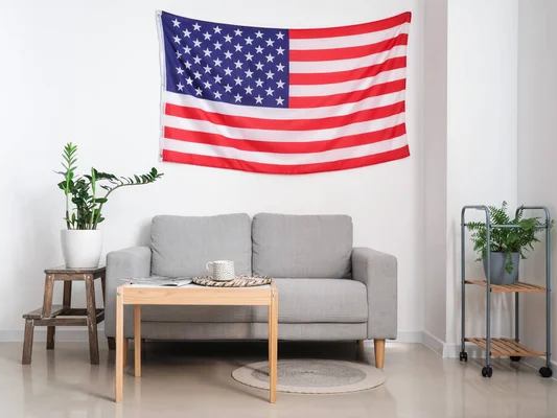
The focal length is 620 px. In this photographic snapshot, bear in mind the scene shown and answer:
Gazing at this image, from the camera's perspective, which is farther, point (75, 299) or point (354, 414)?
point (75, 299)

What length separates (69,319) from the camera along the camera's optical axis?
3.53 m

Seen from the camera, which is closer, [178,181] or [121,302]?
[121,302]

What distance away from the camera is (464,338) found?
145 inches

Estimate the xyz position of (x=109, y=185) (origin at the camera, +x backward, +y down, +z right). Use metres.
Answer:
(-4.20, -0.16, -1.15)

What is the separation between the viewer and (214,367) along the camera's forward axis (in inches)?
136

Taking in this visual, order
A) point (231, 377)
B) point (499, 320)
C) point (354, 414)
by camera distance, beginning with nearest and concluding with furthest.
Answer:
point (354, 414), point (231, 377), point (499, 320)

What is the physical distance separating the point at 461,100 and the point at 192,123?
5.77 ft

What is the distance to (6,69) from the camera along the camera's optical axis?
4.15 m

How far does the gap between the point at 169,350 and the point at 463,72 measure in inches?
99.2

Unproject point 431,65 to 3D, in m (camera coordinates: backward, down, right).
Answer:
(-4.18, -0.97, 1.03)

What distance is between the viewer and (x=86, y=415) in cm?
257

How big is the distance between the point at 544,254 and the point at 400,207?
1.07 metres

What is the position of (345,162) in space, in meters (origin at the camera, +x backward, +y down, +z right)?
(-4.27, -0.32, 0.46)

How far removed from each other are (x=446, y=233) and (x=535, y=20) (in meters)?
1.34

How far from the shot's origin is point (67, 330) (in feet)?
13.5

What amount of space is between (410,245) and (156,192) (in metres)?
1.78

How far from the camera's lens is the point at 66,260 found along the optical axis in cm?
366

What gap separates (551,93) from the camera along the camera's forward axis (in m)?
3.38

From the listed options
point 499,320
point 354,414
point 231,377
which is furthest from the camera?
point 499,320

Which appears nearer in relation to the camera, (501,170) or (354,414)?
(354,414)

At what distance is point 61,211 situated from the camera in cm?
418

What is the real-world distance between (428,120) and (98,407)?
9.11ft
